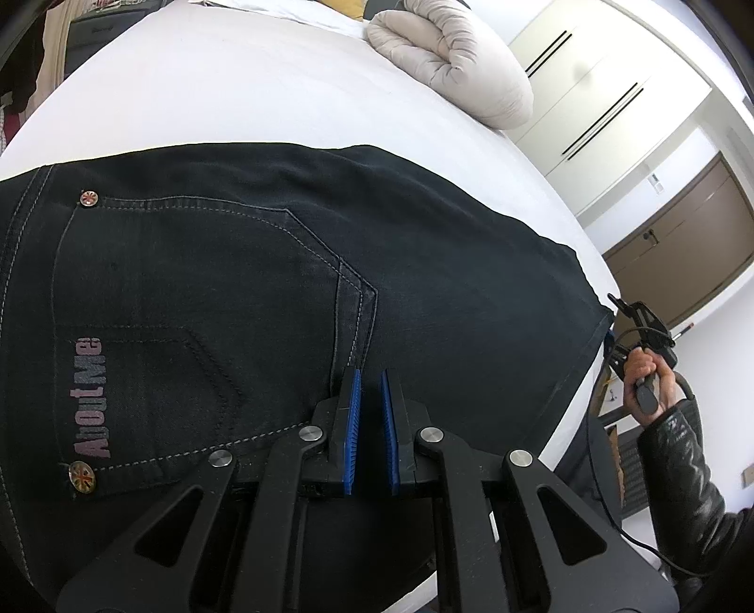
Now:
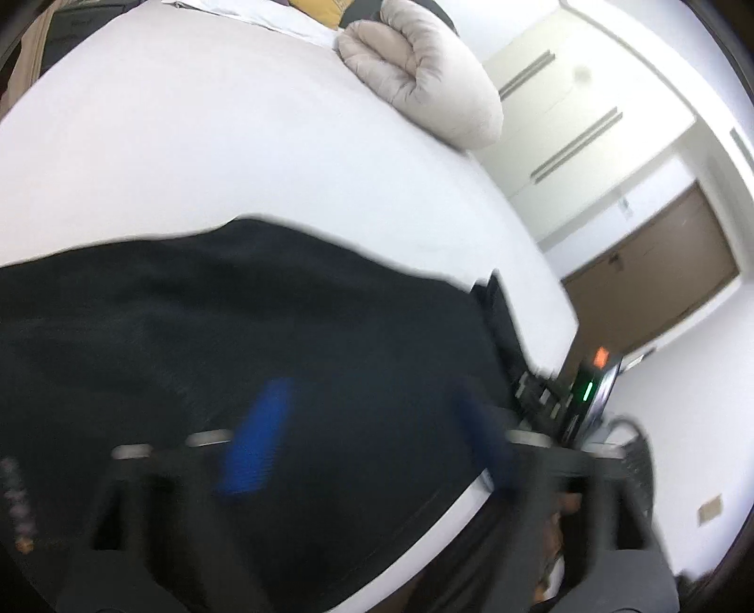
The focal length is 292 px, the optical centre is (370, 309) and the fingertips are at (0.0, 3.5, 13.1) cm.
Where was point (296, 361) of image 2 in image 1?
[430, 260]
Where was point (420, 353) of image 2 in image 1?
[514, 273]
